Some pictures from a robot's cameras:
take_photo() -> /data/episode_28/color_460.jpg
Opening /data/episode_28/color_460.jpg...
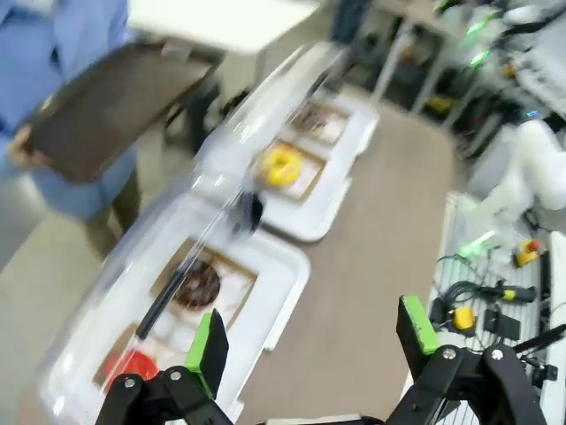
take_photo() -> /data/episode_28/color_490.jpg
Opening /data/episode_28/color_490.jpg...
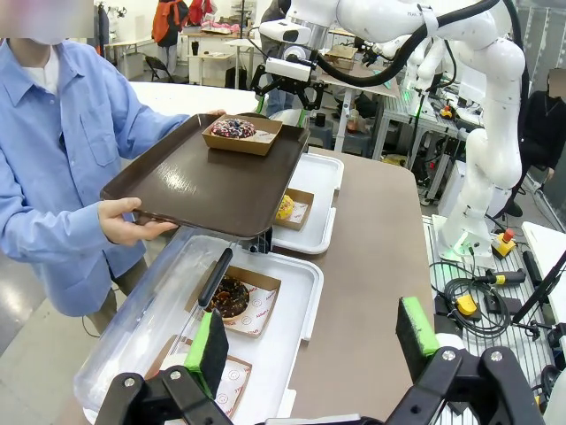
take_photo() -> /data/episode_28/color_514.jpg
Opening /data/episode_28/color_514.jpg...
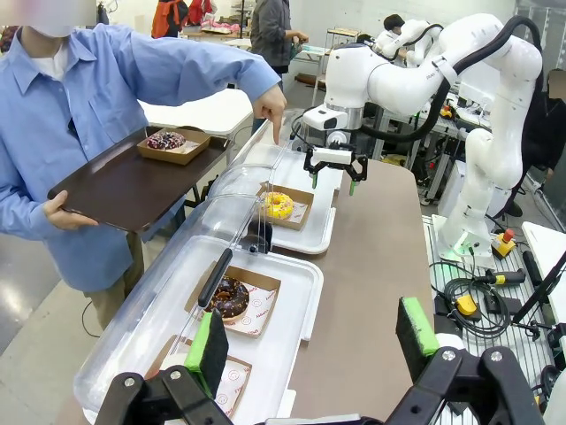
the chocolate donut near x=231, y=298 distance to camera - 55.1cm
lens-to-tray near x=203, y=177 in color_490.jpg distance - 55.8cm
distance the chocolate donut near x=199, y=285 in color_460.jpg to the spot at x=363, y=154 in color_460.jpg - 50.6cm
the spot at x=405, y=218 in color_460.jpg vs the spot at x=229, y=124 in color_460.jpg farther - the spot at x=405, y=218 in color_460.jpg
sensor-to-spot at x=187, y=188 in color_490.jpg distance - 52.9cm
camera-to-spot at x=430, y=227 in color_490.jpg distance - 110.2cm
